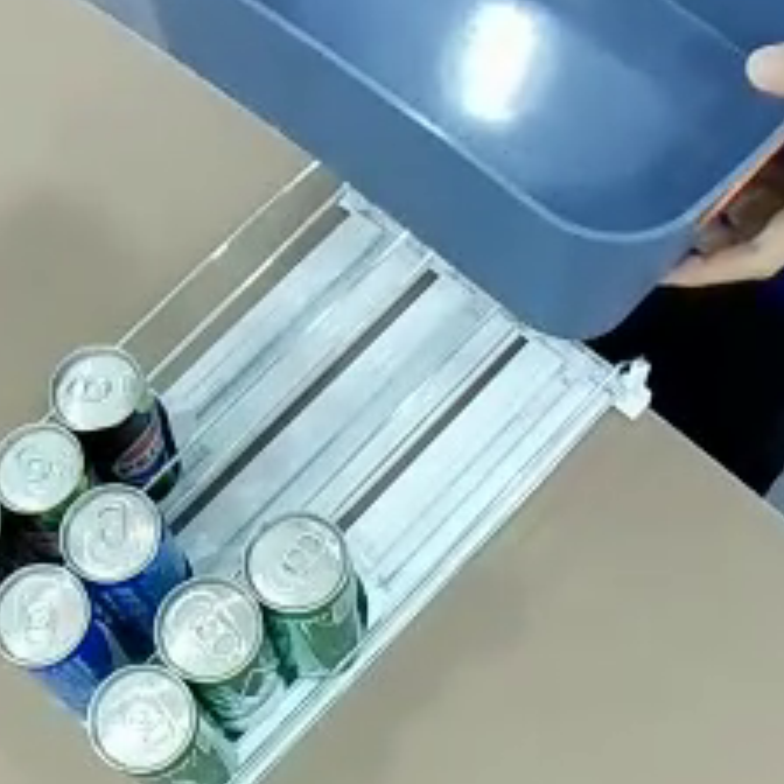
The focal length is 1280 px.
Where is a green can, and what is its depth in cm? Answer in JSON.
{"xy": [306, 586], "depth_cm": 60.0}
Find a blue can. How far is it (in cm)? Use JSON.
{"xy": [50, 631], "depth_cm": 60.6}
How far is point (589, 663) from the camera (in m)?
0.706
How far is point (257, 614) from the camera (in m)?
0.599
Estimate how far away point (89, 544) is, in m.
0.619
